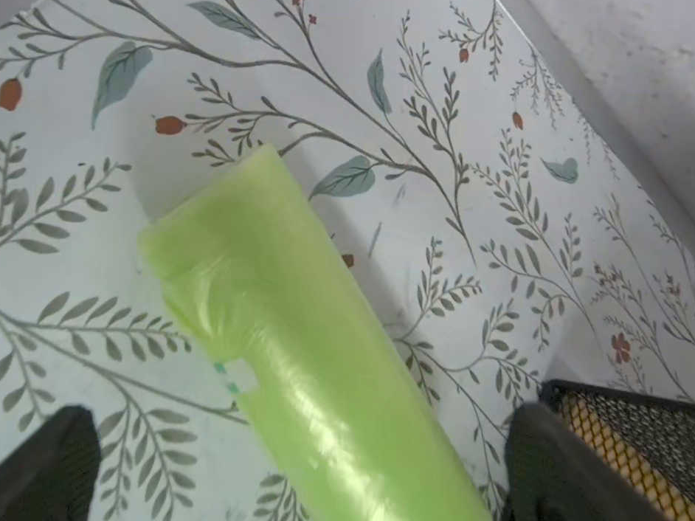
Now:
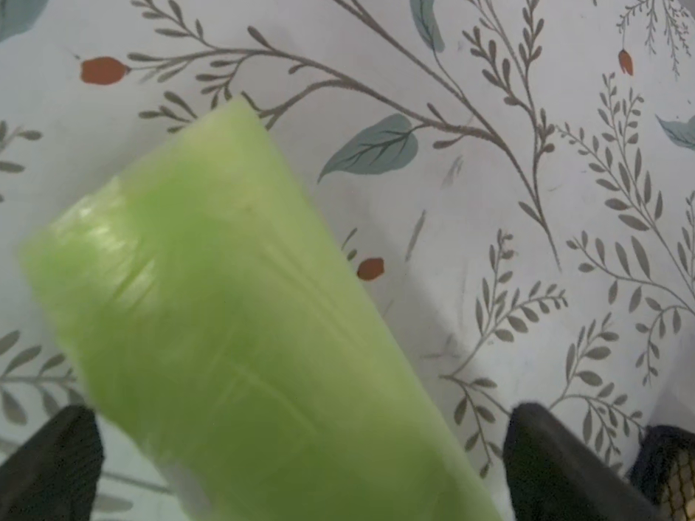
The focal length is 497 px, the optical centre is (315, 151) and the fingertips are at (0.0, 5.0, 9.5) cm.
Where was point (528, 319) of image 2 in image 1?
[454, 301]
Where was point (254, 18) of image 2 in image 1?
[265, 91]
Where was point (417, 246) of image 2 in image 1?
[376, 247]
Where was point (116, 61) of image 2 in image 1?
[178, 119]
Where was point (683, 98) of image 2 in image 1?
[560, 146]
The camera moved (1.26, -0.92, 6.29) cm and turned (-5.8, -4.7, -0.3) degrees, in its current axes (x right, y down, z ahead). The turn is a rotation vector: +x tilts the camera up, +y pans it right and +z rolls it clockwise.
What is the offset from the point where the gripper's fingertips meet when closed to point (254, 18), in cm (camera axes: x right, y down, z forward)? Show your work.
In image 1: (265, 91)
Lens distortion: small
Corrected for the turn = (265, 91) rotated by (5.8, 4.7, 0.3) degrees = (306, 39)
Disparity in x = 306 − 254 = 52 px
Pixels from centre = 306 − 315 = -9 px
Depth = (focal length × move right − pixels from centre × move ahead) ÷ disparity = (497 × 1.26 − (-9) × 6.29) ÷ 52 = (626.22 − (-56.61)) ÷ 52 = 682.83 ÷ 52 = 13.1 cm
Right of the camera ≈ -1.6 cm
Down from the camera ≈ -3.3 cm
From the fingertips = (right, down, depth) − fingertips = (-1.6, -3.3, 13.1) − (0.0, 5.0, 9.5) = (-1.6, -8.3, 3.6) cm
Between the fingers? no
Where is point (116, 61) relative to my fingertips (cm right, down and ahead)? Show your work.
In image 1: (178, 119)
Lens distortion: small
Corrected for the turn = (178, 119) rotated by (5.8, 4.7, 0.3) degrees = (220, 68)
Disparity in x = 220 − 116 = 104 px
Pixels from centre = 220 − 315 = -95 px
Depth = (focal length × move right − pixels from centre × move ahead) ÷ disparity = (497 × 1.26 − (-95) × 6.29) ÷ 104 = (626.22 − (-597.55)) ÷ 104 = 1223.77 ÷ 104 = 11.8 cm
Right of the camera = (x − centre x) × depth ÷ focal length = (116 − 315) × 11.8 ÷ 497 = -4.7 cm
Down from the camera = (y − centre y) × depth ÷ focal length = (61 − 151) × 11.8 ÷ 497 = -2.1 cm
From the fingertips = (right, down, depth) − fingertips = (-4.7, -2.1, 11.8) − (0.0, 5.0, 9.5) = (-4.7, -7.1, 2.3) cm
Between the fingers? no
